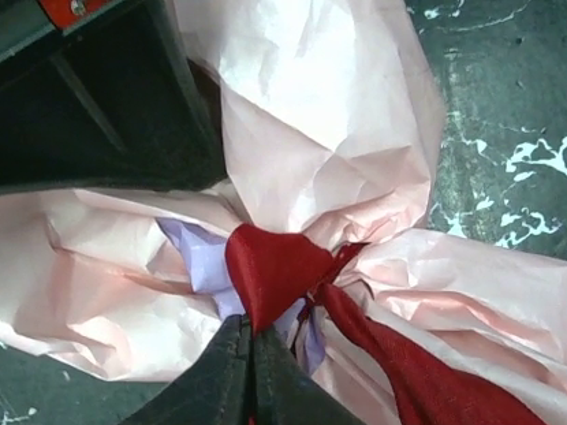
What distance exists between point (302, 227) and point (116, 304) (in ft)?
0.193

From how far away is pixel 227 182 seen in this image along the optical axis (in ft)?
0.560

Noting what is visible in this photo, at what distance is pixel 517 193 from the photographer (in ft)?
0.615

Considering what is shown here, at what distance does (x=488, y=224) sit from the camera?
18.7cm

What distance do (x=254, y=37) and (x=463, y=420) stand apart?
103 millimetres

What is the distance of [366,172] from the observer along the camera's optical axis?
0.490 feet

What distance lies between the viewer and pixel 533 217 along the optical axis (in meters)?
0.187

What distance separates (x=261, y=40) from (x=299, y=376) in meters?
0.081

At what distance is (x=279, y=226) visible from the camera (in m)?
0.151

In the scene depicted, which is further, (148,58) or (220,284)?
(220,284)

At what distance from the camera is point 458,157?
0.621ft

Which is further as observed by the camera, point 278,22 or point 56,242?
point 56,242

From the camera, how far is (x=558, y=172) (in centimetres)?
18.7

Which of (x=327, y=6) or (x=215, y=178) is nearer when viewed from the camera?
(x=327, y=6)

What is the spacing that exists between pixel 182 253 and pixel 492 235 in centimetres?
9.6

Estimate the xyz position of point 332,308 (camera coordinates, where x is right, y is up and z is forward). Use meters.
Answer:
(0.012, -0.024, 0.150)

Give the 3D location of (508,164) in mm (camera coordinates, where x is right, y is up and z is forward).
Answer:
(70, 15, 188)

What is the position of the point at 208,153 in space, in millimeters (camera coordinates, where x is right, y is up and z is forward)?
(-20, 16, 161)

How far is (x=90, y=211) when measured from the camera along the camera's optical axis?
168 mm

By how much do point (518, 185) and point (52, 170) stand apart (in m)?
0.137

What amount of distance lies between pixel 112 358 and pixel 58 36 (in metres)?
0.093
